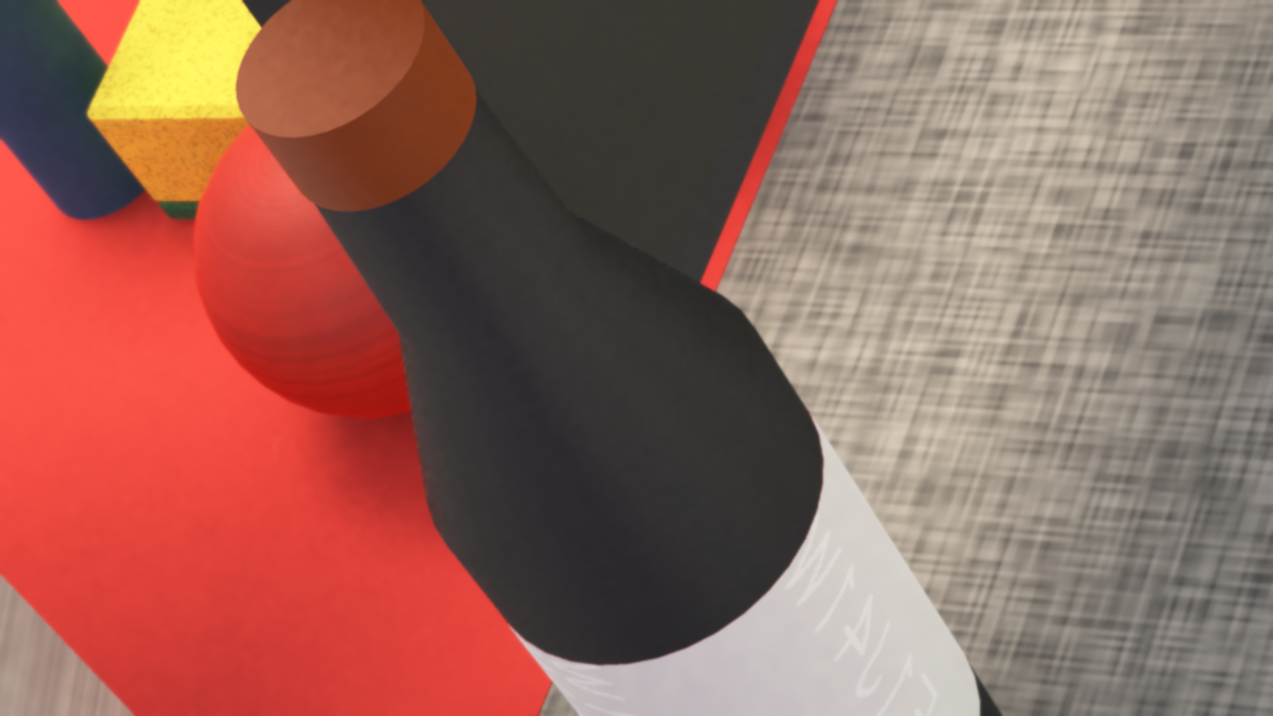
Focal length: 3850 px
am i right that the bottle at pixel <592, 409> is further from camera than the surface at <711, 30>
Return JSON.
Answer: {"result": false}
am i right that the surface at <386, 238> is further from camera than the surface at <458, 615>
Return JSON.
Answer: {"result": false}
am i right that the surface at <1246, 329> is further from camera than the surface at <803, 541>
Return JSON.
Answer: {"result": true}
